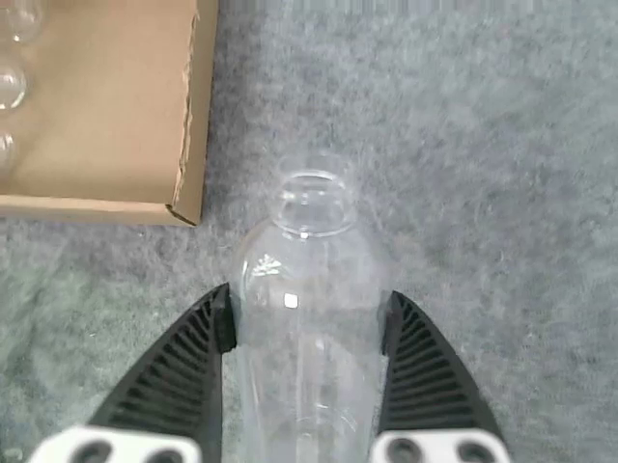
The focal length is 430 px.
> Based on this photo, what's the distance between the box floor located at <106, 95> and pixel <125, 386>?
0.248 metres.
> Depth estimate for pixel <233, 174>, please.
0.272 metres.
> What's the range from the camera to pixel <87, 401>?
0.243 metres.
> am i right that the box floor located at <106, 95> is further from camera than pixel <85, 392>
Yep.
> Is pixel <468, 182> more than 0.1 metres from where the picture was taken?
Yep.
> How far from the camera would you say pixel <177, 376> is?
0.095 metres.
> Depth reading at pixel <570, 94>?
0.288 metres.
